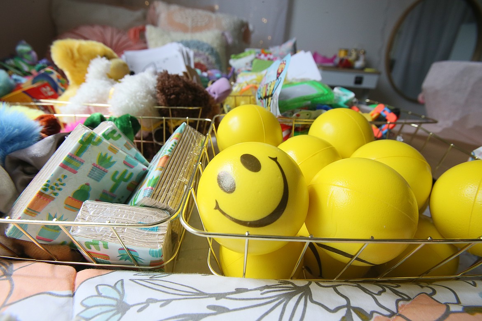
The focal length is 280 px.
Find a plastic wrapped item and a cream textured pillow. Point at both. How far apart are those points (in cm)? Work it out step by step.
Plastic wrapped item: at (123, 234), depth ≈ 22.3 cm
Cream textured pillow: at (195, 42), depth ≈ 80.9 cm
Difference across the image ≈ 40.3 cm
Depth difference = 80.9 - 22.3 = 58.6 cm
Total distance = √(difference across the image² + depth difference²) = √(40.3² + 58.6²) = 71.1 cm
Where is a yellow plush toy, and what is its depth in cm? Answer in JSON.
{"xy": [81, 60], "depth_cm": 45.8}
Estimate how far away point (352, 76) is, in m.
1.100
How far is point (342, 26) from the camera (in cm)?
119.2
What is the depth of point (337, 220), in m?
0.205
